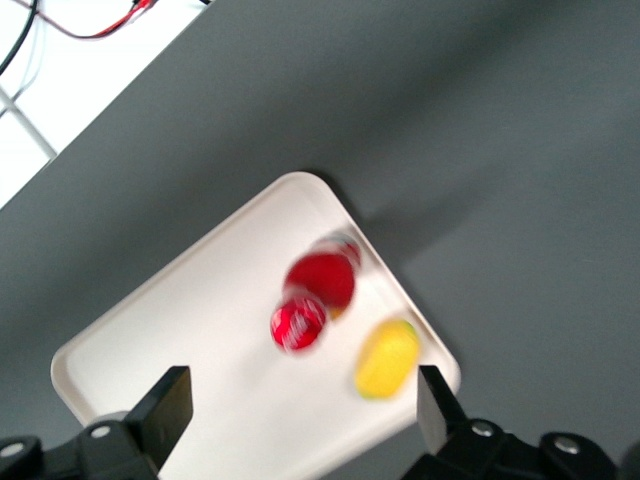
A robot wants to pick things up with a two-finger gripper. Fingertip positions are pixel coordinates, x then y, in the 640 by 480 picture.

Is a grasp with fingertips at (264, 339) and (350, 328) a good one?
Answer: Yes

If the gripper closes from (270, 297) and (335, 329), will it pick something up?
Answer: Yes

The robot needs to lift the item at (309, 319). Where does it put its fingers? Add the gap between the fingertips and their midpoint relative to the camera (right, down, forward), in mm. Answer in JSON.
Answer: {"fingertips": [[254, 300], [354, 305]], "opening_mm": 73, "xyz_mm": [-15, 45, 280]}

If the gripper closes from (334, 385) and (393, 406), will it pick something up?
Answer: No

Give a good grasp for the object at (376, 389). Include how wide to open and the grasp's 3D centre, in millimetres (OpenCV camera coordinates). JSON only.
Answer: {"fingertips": [[353, 340], [417, 369]], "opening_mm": 68, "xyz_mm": [59, 110, 372]}

